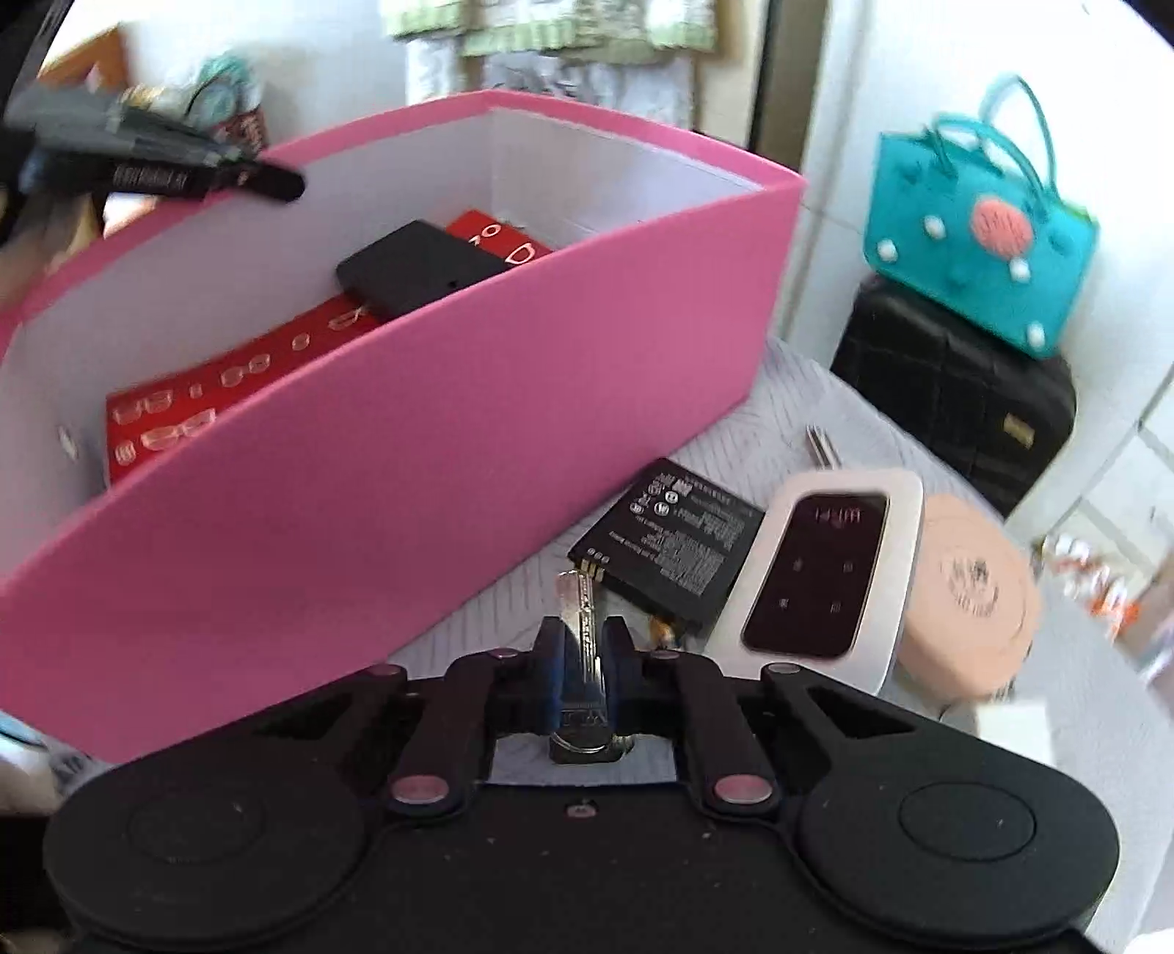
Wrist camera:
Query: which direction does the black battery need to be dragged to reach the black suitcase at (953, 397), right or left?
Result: right
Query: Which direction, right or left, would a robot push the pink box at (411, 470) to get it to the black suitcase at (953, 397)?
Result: right
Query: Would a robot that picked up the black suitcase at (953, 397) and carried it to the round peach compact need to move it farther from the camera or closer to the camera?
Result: closer
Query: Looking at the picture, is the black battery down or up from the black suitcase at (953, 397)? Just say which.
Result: down
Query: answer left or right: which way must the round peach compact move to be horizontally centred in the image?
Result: left
